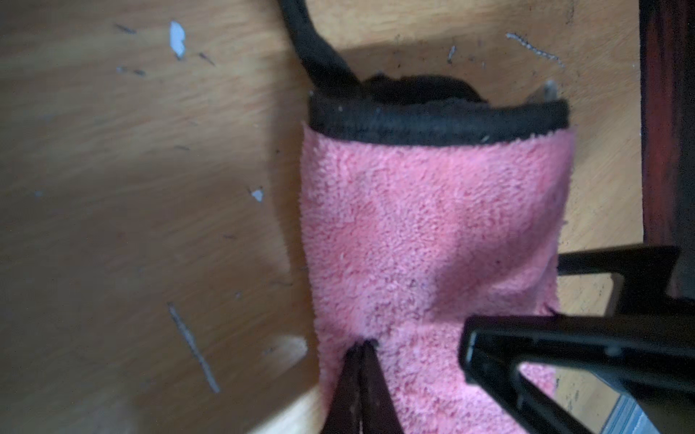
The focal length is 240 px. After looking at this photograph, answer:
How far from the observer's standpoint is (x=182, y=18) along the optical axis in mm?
66

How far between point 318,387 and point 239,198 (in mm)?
75

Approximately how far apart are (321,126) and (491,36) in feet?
0.371

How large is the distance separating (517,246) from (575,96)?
0.156m

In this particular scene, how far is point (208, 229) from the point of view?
7.4cm

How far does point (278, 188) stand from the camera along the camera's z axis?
0.082 meters

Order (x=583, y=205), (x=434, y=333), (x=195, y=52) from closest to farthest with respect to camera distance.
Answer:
(x=195, y=52) → (x=434, y=333) → (x=583, y=205)

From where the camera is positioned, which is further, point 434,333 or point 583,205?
point 583,205

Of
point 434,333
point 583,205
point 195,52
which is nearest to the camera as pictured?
point 195,52

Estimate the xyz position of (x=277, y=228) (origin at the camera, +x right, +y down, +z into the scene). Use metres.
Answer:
(-0.027, 0.003, 0.083)

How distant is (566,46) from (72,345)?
0.879 ft

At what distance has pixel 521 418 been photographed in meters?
0.074

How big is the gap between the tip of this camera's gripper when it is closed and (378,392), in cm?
2.7

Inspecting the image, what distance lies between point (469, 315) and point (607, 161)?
22.1cm

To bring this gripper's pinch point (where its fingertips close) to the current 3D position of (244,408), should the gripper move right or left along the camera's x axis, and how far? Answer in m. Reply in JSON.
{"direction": "left", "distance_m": 0.039}

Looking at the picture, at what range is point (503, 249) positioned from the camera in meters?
0.086

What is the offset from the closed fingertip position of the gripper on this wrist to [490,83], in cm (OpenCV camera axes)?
(7.0, -11.7, 3.2)

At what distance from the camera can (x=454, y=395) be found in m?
0.091

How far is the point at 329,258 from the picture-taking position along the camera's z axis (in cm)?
8.0

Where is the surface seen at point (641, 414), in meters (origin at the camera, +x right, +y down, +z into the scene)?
(0.386, 0.247, 0.327)

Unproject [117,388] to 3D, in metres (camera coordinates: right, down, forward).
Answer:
(-0.066, 0.044, 0.067)

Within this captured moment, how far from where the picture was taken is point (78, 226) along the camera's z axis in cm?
6.1

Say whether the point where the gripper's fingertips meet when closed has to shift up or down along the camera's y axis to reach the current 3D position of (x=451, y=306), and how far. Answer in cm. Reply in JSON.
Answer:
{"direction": "up", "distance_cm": 2.1}

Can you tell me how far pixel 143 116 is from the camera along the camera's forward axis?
0.064m

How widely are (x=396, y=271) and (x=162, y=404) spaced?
8.1 cm

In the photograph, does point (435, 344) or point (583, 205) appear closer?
point (435, 344)

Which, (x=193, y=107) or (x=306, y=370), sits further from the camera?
(x=306, y=370)
